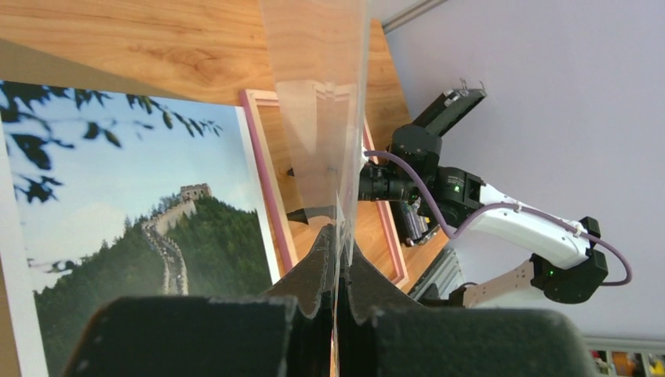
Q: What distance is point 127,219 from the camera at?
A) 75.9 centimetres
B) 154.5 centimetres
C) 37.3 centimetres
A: C
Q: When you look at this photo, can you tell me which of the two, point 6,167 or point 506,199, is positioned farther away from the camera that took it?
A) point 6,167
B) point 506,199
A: B
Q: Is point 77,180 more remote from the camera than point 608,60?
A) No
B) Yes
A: A
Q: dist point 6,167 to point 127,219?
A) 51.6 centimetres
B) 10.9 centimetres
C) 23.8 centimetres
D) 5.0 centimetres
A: B
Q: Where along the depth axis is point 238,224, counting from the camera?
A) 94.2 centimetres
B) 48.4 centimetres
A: B
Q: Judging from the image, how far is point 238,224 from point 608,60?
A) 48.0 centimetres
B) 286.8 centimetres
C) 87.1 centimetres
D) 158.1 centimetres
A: C
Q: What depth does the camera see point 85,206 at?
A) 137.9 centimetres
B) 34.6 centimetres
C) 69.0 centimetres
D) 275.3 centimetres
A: B
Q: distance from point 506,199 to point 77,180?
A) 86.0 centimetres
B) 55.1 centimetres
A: B
